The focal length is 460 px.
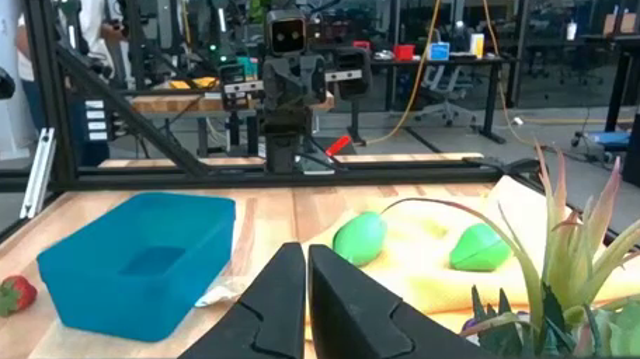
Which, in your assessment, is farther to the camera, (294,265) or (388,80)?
(388,80)

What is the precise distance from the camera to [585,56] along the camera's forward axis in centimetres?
500.7

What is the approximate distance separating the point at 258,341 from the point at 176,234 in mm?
501

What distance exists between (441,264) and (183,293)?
0.273 metres

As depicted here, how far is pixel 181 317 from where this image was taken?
1.298 ft

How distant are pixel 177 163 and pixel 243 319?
2.283 ft

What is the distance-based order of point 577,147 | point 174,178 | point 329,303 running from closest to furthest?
1. point 329,303
2. point 174,178
3. point 577,147

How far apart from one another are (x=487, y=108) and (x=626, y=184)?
1638 mm

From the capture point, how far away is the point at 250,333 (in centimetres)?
6.3

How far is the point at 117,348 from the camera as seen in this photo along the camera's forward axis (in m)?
0.361

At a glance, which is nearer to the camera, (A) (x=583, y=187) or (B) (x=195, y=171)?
(B) (x=195, y=171)

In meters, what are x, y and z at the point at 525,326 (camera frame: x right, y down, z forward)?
(0.068, 0.049, 0.158)

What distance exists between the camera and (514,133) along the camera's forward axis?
460.1 cm

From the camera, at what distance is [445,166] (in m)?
0.823

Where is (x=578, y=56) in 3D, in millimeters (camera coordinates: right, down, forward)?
(2656, -1266, 5005)

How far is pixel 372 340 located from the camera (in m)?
0.065

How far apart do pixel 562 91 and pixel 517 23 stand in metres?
0.886

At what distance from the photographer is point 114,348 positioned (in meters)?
0.360

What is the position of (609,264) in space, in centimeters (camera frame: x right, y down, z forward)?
(10.5, 3.1, 17.6)

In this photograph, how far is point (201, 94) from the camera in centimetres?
174.0

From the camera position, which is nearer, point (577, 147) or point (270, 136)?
point (270, 136)

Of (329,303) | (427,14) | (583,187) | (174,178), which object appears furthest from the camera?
(427,14)

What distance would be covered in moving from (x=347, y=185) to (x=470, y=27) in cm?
457.4
